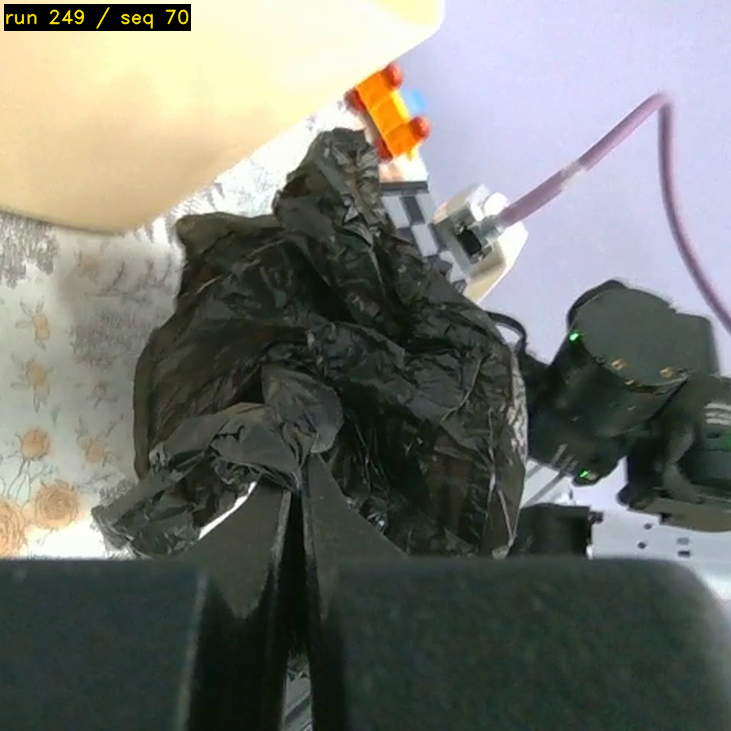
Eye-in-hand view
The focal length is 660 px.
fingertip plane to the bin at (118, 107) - 22.7 cm
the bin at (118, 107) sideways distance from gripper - left: 9.3 cm
